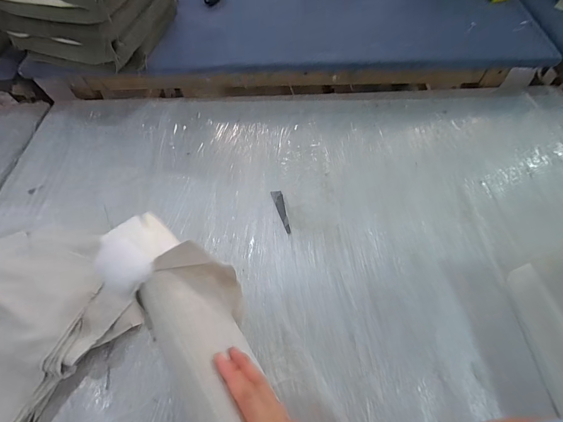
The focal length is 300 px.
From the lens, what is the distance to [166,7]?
1179 mm

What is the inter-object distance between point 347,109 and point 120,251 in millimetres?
991

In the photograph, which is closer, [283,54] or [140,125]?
[140,125]

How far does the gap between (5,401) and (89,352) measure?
175 millimetres

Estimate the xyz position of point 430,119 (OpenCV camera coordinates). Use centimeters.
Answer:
(54.6, -33.5, 109.7)

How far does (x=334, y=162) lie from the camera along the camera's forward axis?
3.291 ft

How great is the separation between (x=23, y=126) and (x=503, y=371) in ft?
5.61

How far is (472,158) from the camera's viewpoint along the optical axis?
1.00 metres

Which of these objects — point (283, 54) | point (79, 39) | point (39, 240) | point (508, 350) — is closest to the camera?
point (508, 350)

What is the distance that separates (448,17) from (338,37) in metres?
0.48

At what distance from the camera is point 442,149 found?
3.341 ft

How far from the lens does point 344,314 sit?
2.489 ft

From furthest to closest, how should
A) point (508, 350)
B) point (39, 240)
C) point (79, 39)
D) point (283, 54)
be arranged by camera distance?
point (283, 54) → point (79, 39) → point (39, 240) → point (508, 350)

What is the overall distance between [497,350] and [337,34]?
1303 mm

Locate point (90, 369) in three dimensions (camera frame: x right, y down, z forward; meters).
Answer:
(-0.460, 0.382, 0.722)

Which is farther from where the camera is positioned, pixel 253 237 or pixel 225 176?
pixel 225 176

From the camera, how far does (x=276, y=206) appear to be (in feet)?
3.06

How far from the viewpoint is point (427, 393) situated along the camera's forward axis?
663 millimetres

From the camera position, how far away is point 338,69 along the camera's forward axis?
1.16 m

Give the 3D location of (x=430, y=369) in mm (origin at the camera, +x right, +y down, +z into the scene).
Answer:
(340, 362, 687)

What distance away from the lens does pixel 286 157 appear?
1.03m

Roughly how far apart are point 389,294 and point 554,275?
1.096 ft

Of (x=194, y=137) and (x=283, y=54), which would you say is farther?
(x=283, y=54)
